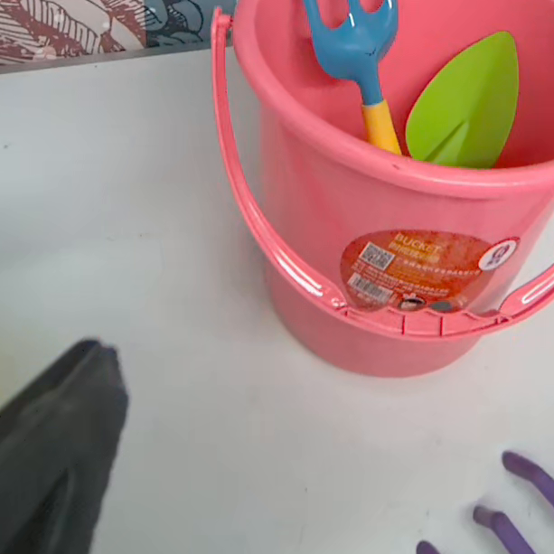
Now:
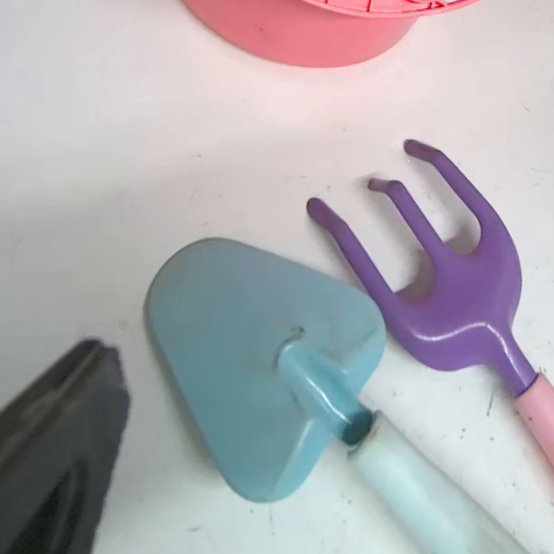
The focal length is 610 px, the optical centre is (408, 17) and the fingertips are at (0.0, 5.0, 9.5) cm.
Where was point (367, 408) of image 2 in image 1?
out of view
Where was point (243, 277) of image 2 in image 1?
out of view
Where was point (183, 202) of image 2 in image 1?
[295, 545]
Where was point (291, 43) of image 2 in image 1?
[379, 360]
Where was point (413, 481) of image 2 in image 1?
out of view
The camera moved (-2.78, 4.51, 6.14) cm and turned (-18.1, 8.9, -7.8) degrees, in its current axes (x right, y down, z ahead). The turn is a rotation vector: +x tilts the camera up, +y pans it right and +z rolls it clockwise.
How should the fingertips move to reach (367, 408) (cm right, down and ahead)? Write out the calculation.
In image 1: out of view, so can't triangulate
Depth ≈ 22.2 cm
Right of the camera ≈ -1.5 cm
Down from the camera ≈ 13.3 cm
From the fingertips = (right, down, depth) − fingertips = (-1.5, 13.3, 22.2) − (0.0, 5.0, 9.5) = (-1.5, 8.3, 12.7) cm
Is that point where the fingertips would close? no
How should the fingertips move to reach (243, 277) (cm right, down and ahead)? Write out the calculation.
In image 1: out of view, so can't triangulate
Depth ≈ 24.2 cm
Right of the camera ≈ -6.5 cm
Down from the camera ≈ 9.6 cm
From the fingertips = (right, down, depth) − fingertips = (-6.5, 9.6, 24.2) − (0.0, 5.0, 9.5) = (-6.5, 4.6, 14.7) cm
Is that point where the fingertips would close? no
